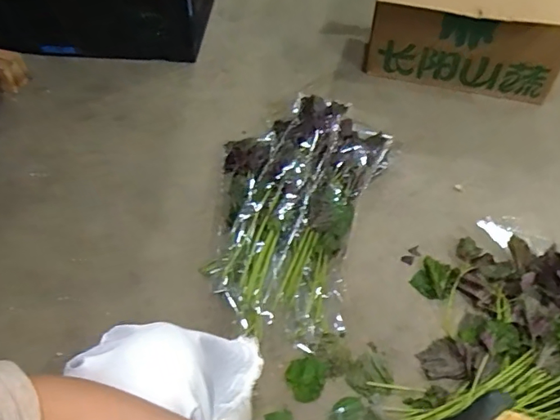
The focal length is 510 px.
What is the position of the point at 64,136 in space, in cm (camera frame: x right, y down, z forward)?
(-51.6, -17.7, 121.0)

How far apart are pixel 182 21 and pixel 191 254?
0.678 m

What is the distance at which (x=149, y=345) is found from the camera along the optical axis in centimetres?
43.0

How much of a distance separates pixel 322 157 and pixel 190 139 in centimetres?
33.3

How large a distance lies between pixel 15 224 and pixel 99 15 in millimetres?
592

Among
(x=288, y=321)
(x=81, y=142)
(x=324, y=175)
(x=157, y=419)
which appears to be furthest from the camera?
(x=81, y=142)

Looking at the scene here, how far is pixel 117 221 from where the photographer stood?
3.557 feet

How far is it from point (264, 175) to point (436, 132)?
1.520 feet

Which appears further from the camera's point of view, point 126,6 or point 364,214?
point 126,6

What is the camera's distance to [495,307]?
93.9 cm

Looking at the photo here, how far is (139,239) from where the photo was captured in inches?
41.23

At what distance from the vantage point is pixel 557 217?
1107 mm

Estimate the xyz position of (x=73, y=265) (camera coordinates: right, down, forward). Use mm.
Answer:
(-416, 113, 1018)

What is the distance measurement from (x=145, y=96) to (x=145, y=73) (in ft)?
0.412

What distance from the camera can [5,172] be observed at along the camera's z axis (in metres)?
1.180

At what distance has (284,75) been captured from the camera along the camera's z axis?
137.4 cm

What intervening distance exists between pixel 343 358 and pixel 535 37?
880 millimetres

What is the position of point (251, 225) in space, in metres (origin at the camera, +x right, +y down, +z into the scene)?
(-0.057, 0.030, 1.012)

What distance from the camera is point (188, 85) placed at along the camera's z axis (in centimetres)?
133.1

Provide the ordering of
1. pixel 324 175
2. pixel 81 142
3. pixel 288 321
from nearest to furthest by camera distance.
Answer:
pixel 288 321 → pixel 324 175 → pixel 81 142

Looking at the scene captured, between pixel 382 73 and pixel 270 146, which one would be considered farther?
pixel 382 73

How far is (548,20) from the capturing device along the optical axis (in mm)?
1117

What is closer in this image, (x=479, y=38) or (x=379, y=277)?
(x=379, y=277)
